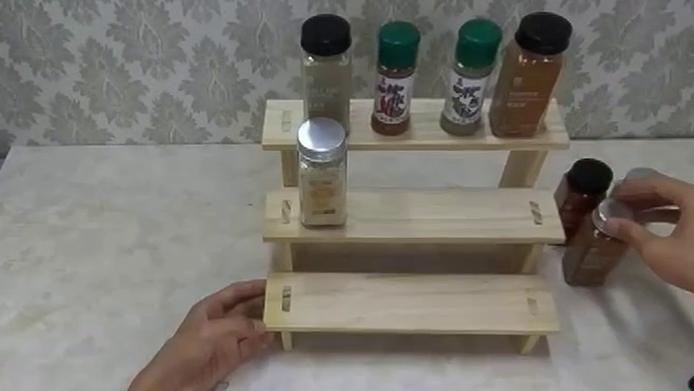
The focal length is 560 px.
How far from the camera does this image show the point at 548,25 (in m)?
0.49

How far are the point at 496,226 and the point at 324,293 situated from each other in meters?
0.18

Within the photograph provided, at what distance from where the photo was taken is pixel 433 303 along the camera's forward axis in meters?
0.56

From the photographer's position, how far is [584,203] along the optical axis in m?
0.63

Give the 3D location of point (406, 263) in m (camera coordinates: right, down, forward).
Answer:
(0.071, 0.082, 0.665)

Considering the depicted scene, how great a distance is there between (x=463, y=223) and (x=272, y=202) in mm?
192

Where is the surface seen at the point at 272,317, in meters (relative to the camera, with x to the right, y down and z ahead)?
(-0.074, 0.123, 0.546)

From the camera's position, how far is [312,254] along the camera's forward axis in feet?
2.18

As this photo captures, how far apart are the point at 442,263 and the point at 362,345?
0.15m

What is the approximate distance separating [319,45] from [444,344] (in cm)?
32.5

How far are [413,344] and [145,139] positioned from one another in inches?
18.67

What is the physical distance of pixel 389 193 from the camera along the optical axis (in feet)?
1.89

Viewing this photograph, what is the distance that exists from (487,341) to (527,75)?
27.0 cm

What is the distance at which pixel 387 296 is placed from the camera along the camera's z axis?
558 millimetres

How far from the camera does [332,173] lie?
495 mm

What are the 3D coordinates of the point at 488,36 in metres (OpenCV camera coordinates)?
(0.117, -0.130, 0.492)

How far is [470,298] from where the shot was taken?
56.3cm

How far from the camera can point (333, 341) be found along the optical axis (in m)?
0.58
